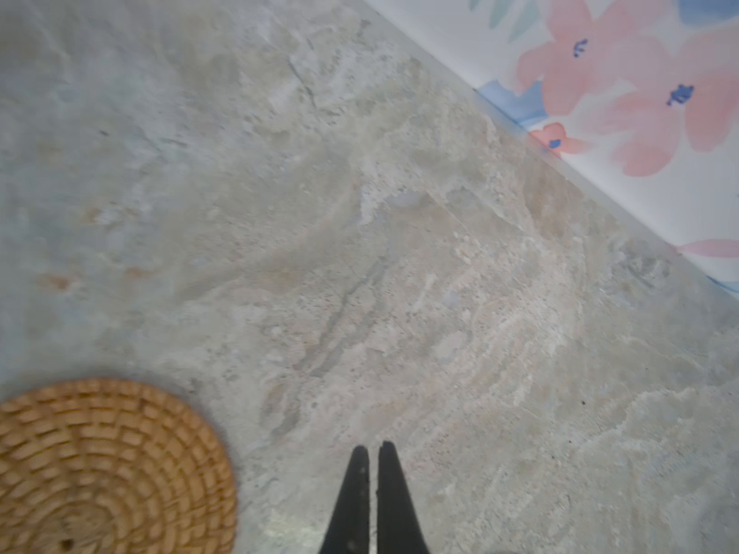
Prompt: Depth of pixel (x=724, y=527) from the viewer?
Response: 22.8 cm

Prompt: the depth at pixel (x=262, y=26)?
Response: 16.8 cm

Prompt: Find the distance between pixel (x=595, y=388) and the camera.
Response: 20.7 cm

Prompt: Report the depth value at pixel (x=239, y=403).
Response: 13.6 cm

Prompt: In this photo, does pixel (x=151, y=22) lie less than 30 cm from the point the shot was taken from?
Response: yep

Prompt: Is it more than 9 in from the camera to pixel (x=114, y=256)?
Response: nope

